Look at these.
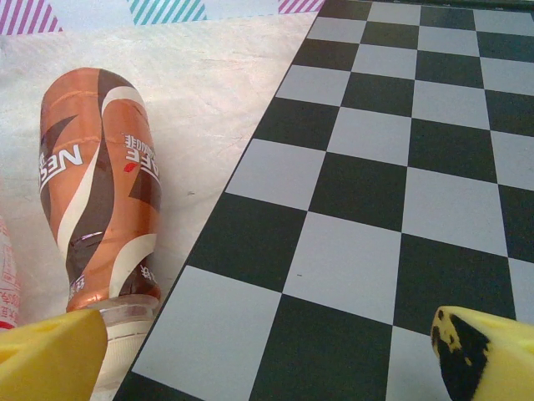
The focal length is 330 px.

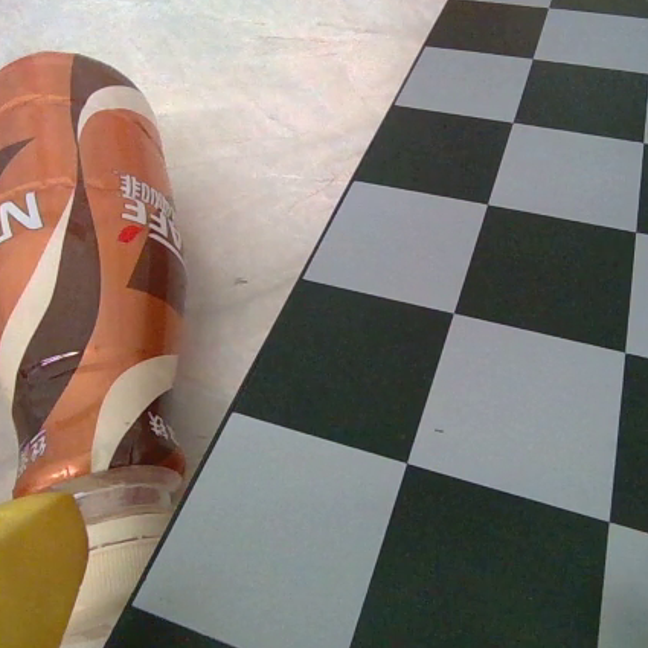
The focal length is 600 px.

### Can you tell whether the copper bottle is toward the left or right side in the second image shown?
left

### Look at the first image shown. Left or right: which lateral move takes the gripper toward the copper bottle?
left

